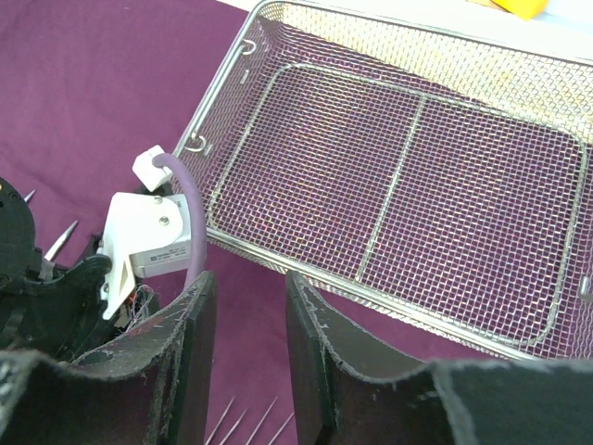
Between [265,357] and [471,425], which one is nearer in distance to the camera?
[471,425]

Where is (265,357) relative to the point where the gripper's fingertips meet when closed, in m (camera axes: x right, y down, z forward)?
(-0.010, 0.092, 0.188)

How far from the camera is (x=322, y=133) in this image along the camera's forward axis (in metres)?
0.407

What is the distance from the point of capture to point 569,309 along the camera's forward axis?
328 millimetres

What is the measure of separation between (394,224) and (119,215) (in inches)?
9.60

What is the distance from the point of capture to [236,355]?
0.338 m

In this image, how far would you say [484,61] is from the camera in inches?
14.99

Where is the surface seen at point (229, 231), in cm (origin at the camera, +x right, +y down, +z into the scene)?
(-6.4, 0.8, 37.7)

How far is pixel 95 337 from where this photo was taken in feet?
0.717

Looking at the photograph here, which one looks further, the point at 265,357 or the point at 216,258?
the point at 216,258

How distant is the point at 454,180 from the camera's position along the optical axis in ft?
1.253

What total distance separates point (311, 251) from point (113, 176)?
224mm

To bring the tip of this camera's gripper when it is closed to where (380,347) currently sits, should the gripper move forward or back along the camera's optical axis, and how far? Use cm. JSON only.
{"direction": "back", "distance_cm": 6.5}

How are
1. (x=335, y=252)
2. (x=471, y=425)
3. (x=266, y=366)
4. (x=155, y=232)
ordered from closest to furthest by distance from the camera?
(x=471, y=425) → (x=155, y=232) → (x=266, y=366) → (x=335, y=252)

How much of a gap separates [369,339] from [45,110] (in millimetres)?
500

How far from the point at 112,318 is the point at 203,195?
194 millimetres

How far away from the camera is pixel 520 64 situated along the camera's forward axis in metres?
0.370

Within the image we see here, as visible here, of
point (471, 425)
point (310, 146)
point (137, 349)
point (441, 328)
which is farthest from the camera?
point (310, 146)

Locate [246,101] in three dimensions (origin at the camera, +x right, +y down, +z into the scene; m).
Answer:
(-0.053, -0.127, 0.420)

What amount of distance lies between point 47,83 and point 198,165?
0.860 ft

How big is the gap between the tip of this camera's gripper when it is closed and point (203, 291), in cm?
3.3

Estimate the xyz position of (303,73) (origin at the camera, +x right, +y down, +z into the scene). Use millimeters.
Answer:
(7, -161, 436)

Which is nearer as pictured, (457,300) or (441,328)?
(441,328)

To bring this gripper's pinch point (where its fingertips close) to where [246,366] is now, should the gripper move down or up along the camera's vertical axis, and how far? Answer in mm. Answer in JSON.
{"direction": "down", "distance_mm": 100}

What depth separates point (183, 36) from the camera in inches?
18.55

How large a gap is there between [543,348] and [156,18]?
53.3 centimetres

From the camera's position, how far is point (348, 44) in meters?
0.419
